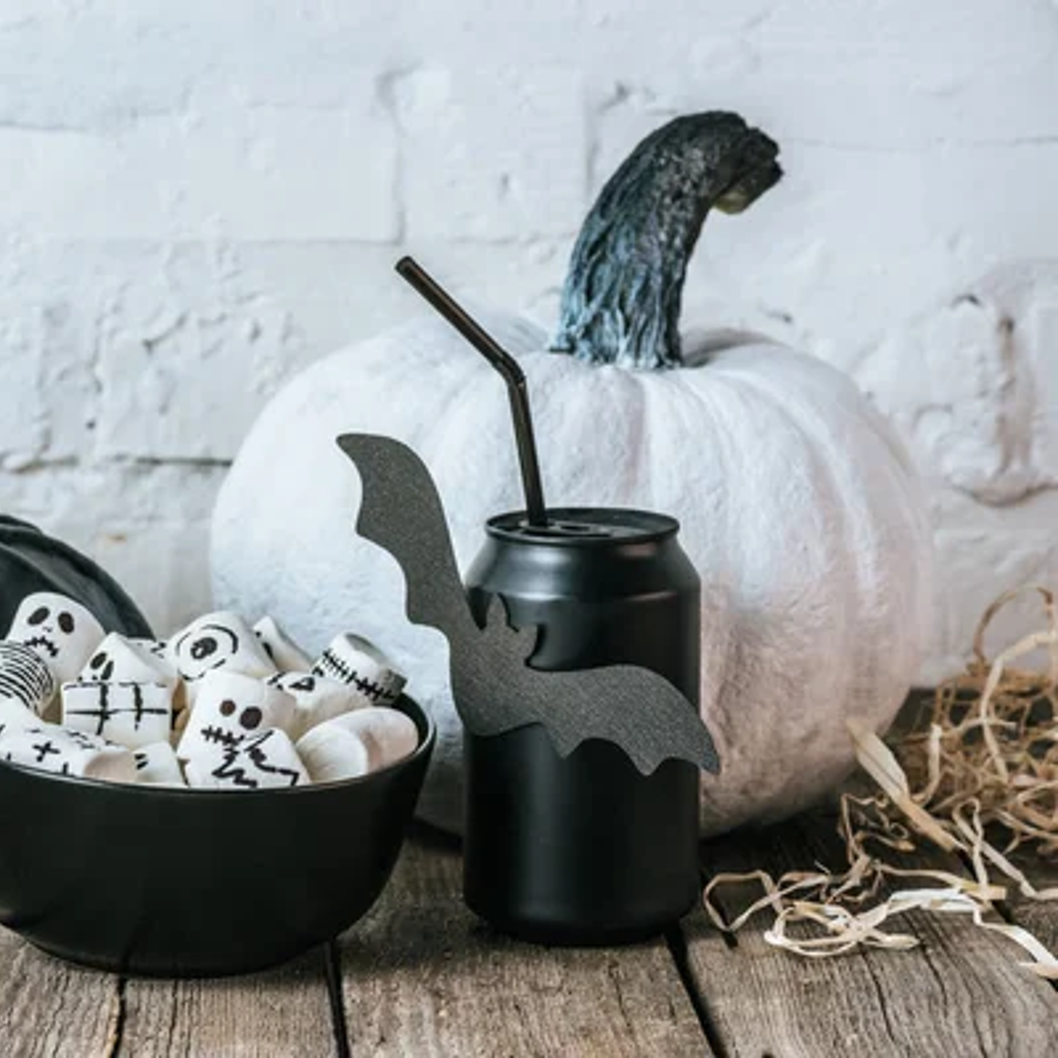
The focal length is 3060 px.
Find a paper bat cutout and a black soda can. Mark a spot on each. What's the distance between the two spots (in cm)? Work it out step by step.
Paper bat cutout: pixel (506, 646), depth ≈ 85.6 cm
Black soda can: pixel (596, 794), depth ≈ 85.5 cm
Difference across the image ≈ 4.8 cm
Depth difference = 85.6 - 85.5 = 0.1 cm
Total distance = sqrt(difference across the image^2 + depth difference^2) = sqrt(4.8^2 + 0.1^2) = 4.8 cm
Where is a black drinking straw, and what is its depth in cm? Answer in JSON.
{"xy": [503, 368], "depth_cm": 87.5}
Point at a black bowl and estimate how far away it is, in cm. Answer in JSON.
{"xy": [167, 858], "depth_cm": 81.9}
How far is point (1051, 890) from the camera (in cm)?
91.6
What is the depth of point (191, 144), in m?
1.12
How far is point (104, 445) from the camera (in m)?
1.14
